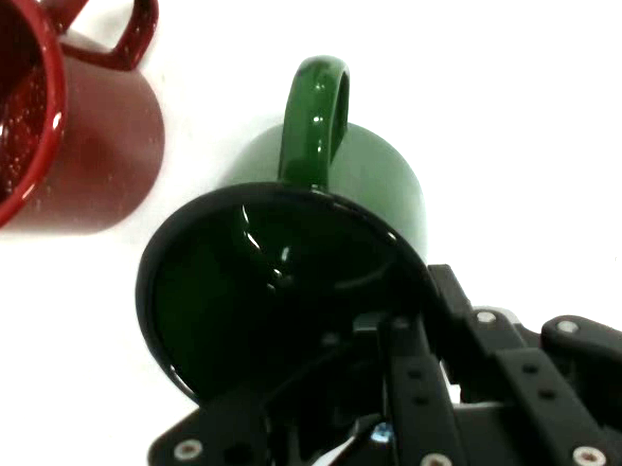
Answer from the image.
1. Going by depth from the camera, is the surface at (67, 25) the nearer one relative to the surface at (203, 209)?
No.
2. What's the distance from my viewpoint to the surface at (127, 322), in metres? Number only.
0.310
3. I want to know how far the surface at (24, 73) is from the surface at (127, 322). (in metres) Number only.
0.124
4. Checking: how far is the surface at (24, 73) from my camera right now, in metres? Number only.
0.294
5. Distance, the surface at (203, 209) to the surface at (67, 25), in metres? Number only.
0.110
